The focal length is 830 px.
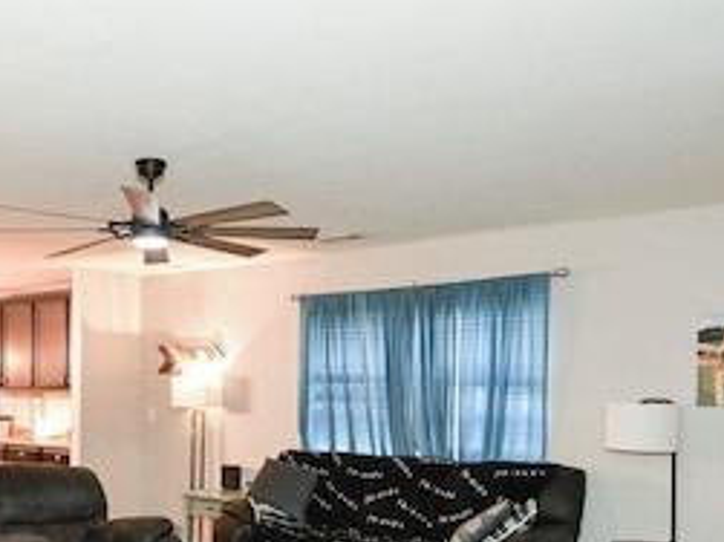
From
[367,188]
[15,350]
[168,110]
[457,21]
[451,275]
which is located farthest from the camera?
[15,350]

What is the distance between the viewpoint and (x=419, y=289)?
5.89 m

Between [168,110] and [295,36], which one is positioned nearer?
[295,36]

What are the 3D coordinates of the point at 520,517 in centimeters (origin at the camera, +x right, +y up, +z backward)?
(89, -146, -493)

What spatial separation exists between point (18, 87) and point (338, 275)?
3799 mm

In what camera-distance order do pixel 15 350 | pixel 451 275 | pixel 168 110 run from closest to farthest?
1. pixel 168 110
2. pixel 451 275
3. pixel 15 350

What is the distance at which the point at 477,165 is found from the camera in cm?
407

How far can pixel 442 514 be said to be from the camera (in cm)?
527

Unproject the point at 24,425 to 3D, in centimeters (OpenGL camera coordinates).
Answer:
(-359, -162, -816)

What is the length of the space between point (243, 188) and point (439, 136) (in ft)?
3.63

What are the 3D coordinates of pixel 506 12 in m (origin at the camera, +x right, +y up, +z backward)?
(0.36, 0.69, -2.49)

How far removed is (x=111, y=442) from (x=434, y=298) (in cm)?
312

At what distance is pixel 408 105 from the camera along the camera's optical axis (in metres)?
3.19

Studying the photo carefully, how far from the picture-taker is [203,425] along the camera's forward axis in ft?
22.3

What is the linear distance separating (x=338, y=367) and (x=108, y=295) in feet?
7.46

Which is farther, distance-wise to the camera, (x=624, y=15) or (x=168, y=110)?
(x=168, y=110)

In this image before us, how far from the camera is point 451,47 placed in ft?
8.87

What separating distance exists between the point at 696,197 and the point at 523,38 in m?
2.55

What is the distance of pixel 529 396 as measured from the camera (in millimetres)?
5500

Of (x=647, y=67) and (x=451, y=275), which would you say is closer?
(x=647, y=67)

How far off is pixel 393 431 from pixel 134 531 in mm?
2134

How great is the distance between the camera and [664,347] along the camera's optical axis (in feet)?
17.0

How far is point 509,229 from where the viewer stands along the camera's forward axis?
18.6 feet
